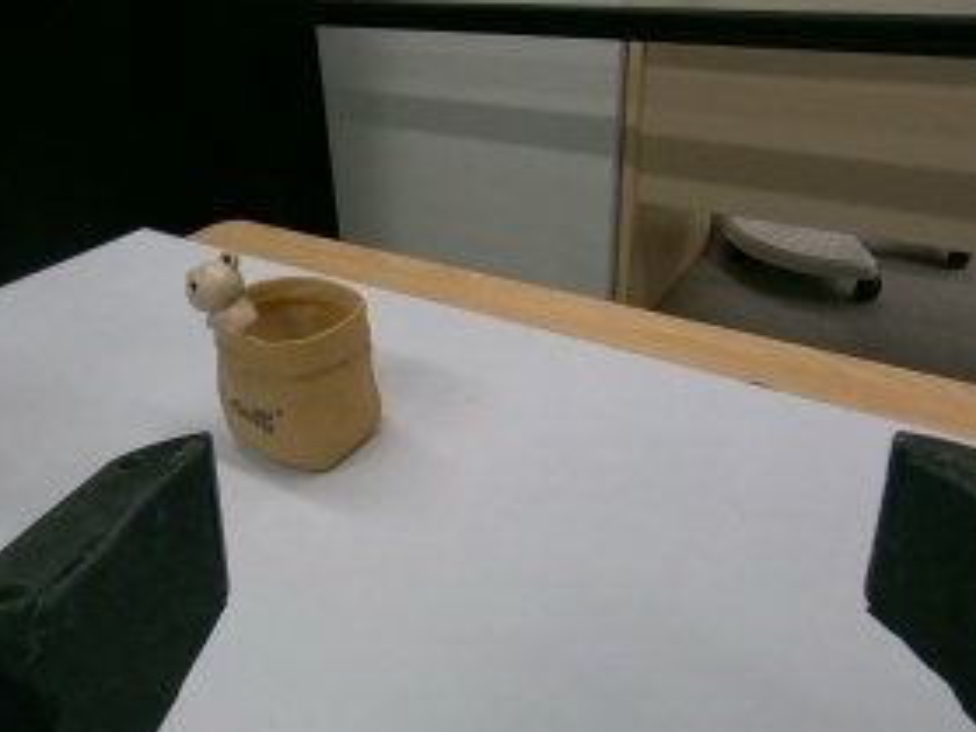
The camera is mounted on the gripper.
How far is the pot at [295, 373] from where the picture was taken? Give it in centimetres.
35.4 centimetres
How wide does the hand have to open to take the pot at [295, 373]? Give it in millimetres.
81 millimetres
